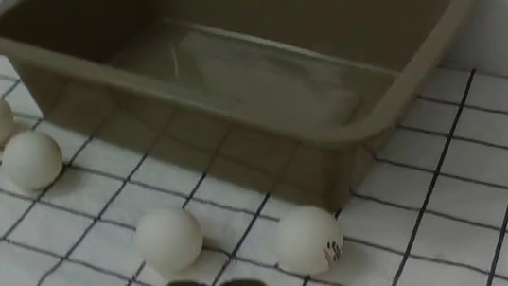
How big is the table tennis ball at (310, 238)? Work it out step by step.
Actual size ≈ 3.9 cm
Opposite edges: (310, 206), (310, 275)
Size in the image = 275 − 206 = 69 px
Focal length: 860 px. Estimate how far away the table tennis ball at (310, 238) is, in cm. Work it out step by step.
Depth = focal length × actual size ÷ size in the image = 860 × 3.9 ÷ 69 = 48.6 cm
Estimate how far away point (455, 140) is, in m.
0.596
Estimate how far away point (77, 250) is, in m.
0.541
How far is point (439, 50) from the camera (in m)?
0.528
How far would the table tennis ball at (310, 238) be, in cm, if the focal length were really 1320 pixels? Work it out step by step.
Depth = focal length × actual size ÷ size in the image = 1320 × 3.9 ÷ 69 = 74.6 cm
